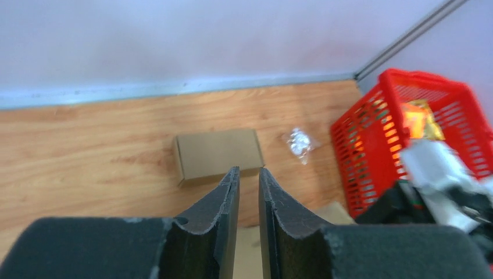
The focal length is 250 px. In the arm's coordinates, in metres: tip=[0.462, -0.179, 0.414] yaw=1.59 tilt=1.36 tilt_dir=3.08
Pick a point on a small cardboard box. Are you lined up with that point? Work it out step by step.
Small cardboard box: pixel (211, 151)
Spot straight below the gripper: (176, 233)
Offset right in the picture: about 0.044 m
Offset up in the picture: about 0.158 m
Picture right, in the arm's axes = (cos(yaw), sin(yaw)) = (cos(1.59), sin(1.59)) = (-0.019, 1.000)
Picture up, in the arm's axes = (-sin(yaw), cos(yaw)) = (-1.000, -0.019)
Move = offset right * picture right + offset up * picture up = 0.044 * (-0.019, 1.000) + 0.158 * (-1.000, -0.019) = (-0.159, 0.041) m
Goal = tip + move = (0.462, -0.179) + (-0.159, 0.041) = (0.303, -0.138) m
Length of the move = sqrt((-0.159)^2 + 0.041^2) = 0.164 m
Lined up (within 0.02 m)? 0.164 >= 0.02, so no
